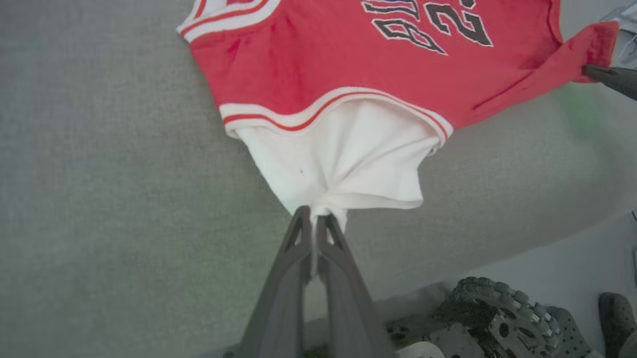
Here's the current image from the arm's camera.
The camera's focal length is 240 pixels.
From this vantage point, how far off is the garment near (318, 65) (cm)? 16.1 cm.
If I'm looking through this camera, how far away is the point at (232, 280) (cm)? 15.3 cm.
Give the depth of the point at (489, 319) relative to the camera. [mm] 432 mm.
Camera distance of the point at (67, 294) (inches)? 5.0 in.
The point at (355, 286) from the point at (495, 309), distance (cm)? 55.1 cm.
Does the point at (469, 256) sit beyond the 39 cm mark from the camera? No.
